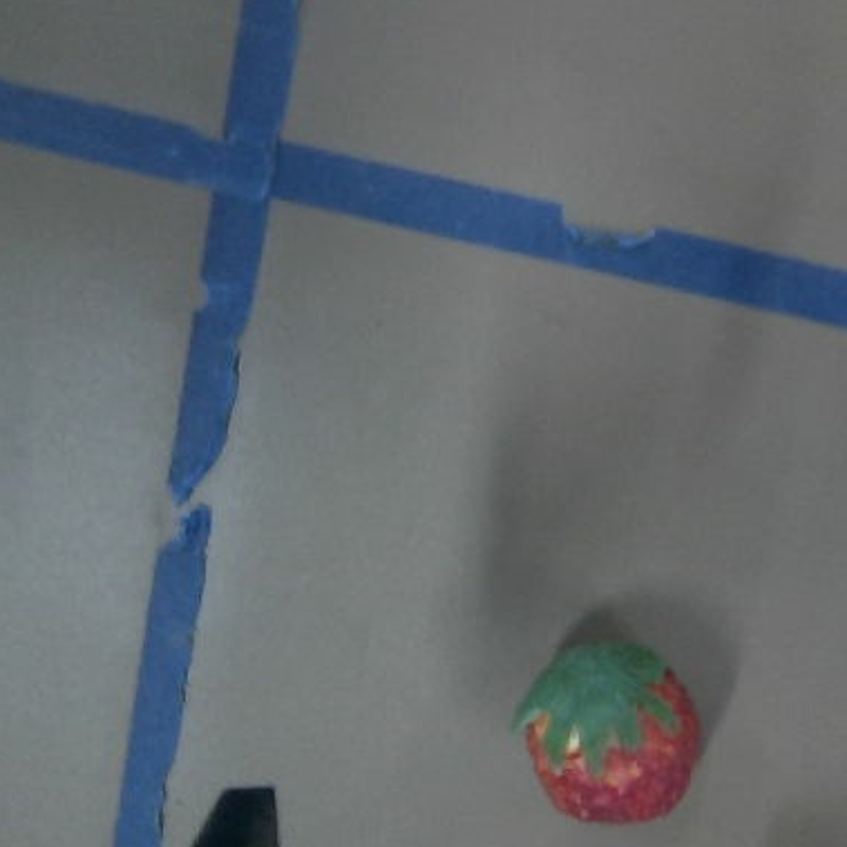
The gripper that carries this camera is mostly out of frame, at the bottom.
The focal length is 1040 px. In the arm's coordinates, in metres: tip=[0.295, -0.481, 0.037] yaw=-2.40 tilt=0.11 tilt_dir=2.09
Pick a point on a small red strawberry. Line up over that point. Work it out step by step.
Small red strawberry: pixel (606, 718)
Going straight down, the gripper lands at: (571, 749)
Error right in the picture ≈ 0.006 m
Error up in the picture ≈ 0.005 m
Picture right, in the arm's axes = (cos(yaw), sin(yaw)) = (cos(-2.40), sin(-2.40)) = (-0.737, -0.675)
Picture up, in the arm's axes = (-sin(yaw), cos(yaw)) = (0.675, -0.737)
Move = error right × picture right + error up × picture up = 0.006 × (-0.737, -0.675) + 0.005 × (0.675, -0.737) = (-0.001, -0.008) m
Goal = tip + move = (0.295, -0.481) + (-0.001, -0.008) = (0.294, -0.489) m
Distance to move = √((-0.001)² + (-0.008)²) = 0.008 m
Lined up before the move (within 0.02 m)? 0.008 < 0.02, so yes
